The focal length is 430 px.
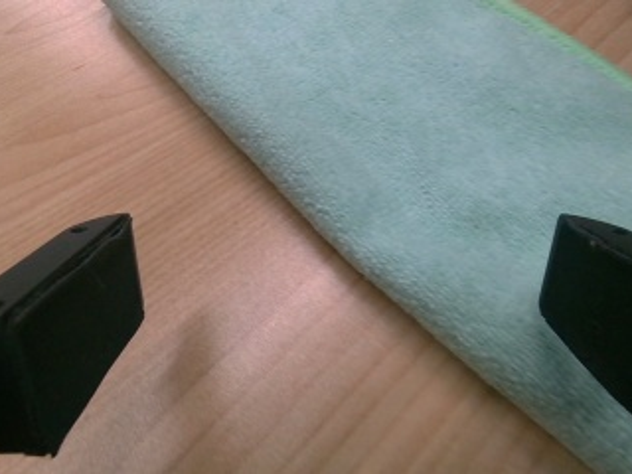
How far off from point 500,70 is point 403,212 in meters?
0.077

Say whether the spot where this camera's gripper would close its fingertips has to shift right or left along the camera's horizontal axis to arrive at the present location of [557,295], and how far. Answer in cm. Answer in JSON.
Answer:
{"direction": "right", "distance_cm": 4.1}

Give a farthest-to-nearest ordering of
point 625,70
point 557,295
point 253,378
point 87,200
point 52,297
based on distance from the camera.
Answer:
point 625,70 → point 87,200 → point 253,378 → point 557,295 → point 52,297

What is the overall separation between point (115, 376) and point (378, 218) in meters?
0.082

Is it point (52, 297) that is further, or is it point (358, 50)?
point (358, 50)

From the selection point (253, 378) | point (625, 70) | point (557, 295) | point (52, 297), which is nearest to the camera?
point (52, 297)

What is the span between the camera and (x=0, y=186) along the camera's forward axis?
139mm

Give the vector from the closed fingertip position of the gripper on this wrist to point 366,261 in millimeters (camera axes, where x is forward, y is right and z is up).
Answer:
(7, 4, -5)

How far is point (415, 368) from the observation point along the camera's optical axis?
116 millimetres

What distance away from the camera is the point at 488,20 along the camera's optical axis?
6.47 inches

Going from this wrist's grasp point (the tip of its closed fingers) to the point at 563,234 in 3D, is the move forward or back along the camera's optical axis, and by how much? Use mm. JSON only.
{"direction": "back", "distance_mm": 25}

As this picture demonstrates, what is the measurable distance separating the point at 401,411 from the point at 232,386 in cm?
4.5

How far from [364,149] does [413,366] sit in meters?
0.064

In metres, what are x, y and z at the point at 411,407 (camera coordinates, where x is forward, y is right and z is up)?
(0.111, 0.025, -0.045)

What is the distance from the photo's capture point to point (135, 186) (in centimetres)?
14.0

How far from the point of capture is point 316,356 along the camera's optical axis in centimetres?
11.7

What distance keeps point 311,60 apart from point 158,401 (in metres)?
0.122

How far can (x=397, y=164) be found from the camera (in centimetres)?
12.7

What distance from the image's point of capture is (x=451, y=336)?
0.347 ft

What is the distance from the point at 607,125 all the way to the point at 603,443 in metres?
0.100

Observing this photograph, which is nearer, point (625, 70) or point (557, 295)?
point (557, 295)

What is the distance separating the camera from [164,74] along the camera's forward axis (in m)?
0.162

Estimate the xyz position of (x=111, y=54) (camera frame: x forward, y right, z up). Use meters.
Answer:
(0.166, -0.080, 0.071)

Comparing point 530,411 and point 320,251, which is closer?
point 530,411

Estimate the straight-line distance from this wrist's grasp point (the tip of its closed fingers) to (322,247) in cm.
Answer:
2.1

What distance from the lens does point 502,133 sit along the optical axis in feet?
0.445

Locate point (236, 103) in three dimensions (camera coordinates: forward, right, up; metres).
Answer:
(0.145, -0.027, 0.045)
